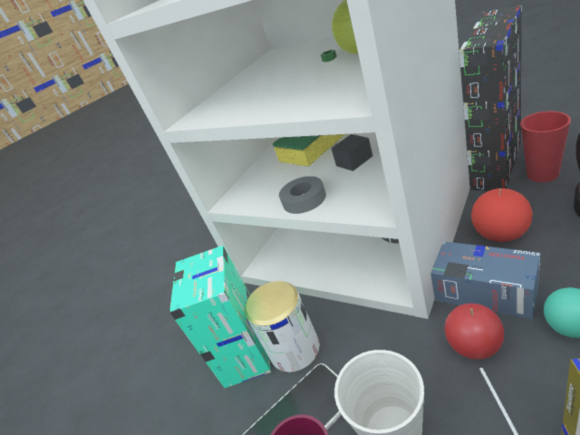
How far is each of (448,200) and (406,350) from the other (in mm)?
231

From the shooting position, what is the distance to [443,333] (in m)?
0.544

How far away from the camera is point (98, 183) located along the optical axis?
137.6 cm

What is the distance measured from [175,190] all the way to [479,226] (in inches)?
31.67

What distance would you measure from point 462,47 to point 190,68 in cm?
40.5

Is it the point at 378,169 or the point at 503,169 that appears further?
the point at 503,169

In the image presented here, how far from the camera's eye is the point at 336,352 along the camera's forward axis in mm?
572

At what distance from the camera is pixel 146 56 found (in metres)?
0.545

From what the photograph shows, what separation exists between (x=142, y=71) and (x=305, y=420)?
0.466m

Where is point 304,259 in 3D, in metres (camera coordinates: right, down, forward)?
(0.024, 0.073, 0.720)

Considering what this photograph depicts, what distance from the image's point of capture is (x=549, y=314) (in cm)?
47.9

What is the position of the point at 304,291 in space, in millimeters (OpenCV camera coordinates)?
(24, 120, 672)

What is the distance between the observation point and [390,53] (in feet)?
1.277

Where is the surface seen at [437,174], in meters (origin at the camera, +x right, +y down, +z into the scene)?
(0.199, -0.058, 0.560)

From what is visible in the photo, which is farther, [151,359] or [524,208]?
[151,359]

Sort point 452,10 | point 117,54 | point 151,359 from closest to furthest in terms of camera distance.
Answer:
point 117,54 → point 452,10 → point 151,359

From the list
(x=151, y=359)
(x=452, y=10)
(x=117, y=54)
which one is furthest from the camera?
(x=151, y=359)

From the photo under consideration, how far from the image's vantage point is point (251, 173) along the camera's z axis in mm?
718

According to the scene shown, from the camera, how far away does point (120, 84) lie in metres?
2.562

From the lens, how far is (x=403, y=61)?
0.422 meters

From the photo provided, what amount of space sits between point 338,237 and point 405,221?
0.881 feet

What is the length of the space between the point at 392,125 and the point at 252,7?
44.4cm
